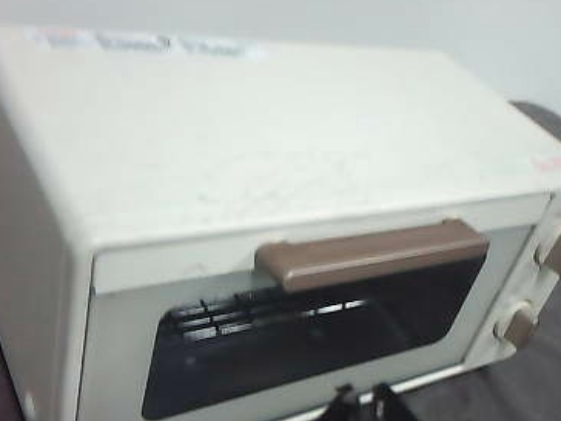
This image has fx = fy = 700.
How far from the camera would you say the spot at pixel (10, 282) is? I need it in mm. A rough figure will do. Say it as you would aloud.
four hundred eleven millimetres
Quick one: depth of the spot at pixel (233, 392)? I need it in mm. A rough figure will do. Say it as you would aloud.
four hundred eleven millimetres
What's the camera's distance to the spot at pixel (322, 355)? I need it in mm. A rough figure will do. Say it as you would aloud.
four hundred forty-three millimetres
